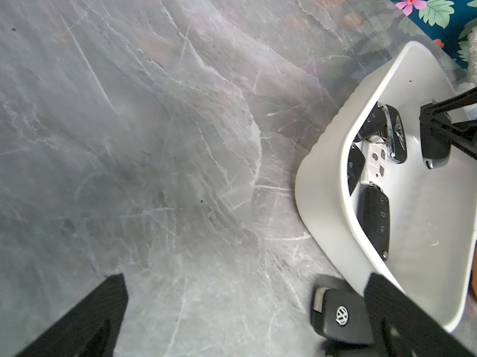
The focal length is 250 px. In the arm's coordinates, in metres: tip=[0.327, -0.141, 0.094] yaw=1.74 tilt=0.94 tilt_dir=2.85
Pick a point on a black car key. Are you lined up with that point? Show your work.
Black car key: at (436, 152)
Where the gripper would land, going straight down: (186, 268)
Offset right in the image ≈ 0.227 m
Offset up in the image ≈ 0.092 m
Image right, in the arm's axes = (cos(yaw), sin(yaw)) = (cos(1.74), sin(1.74)) = (-0.168, 0.986)
Image up, in the arm's axes = (-sin(yaw), cos(yaw)) = (-0.986, -0.168)
Move = offset right × image right + offset up × image up = 0.227 × (-0.168, 0.986) + 0.092 × (-0.986, -0.168) = (-0.129, 0.208) m
New position = tip + move = (0.327, -0.141) + (-0.129, 0.208) = (0.198, 0.067) m
Distance to move = √((-0.129)² + 0.208²) = 0.245 m
Lined up (within 0.02 m)? 0.245 ≥ 0.02, so no
